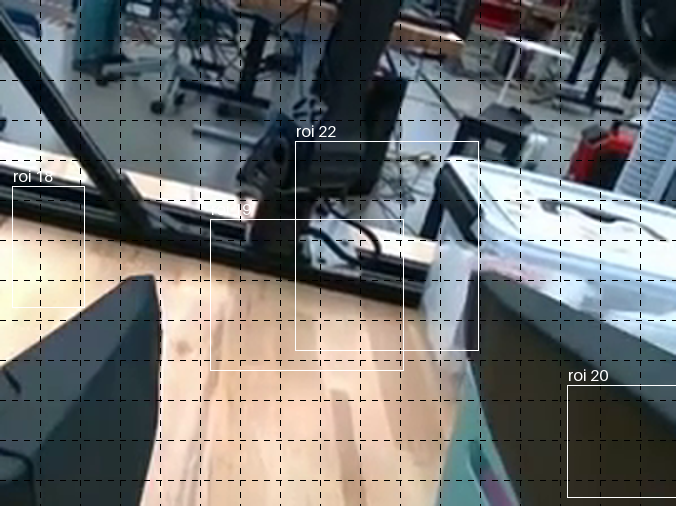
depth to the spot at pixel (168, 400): 52.1 cm
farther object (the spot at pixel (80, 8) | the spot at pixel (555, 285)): the spot at pixel (80, 8)
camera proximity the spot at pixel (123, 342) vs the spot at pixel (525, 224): the spot at pixel (123, 342)
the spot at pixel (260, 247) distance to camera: 73.2 cm
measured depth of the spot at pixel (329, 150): 66.5 cm
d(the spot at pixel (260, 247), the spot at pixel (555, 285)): 28.0 cm
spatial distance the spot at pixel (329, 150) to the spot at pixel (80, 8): 292.2 cm
